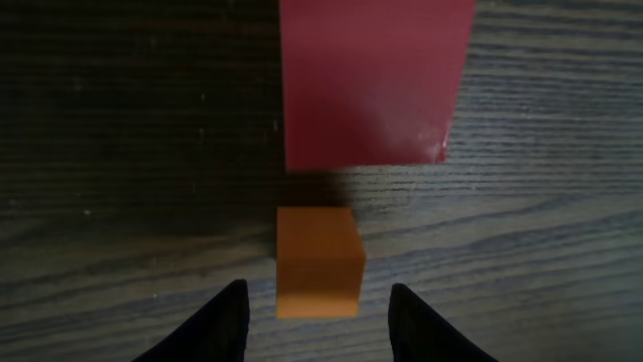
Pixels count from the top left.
Check the wrist cam and decide if the hand goes up or down to aim at the orange cube. -> up
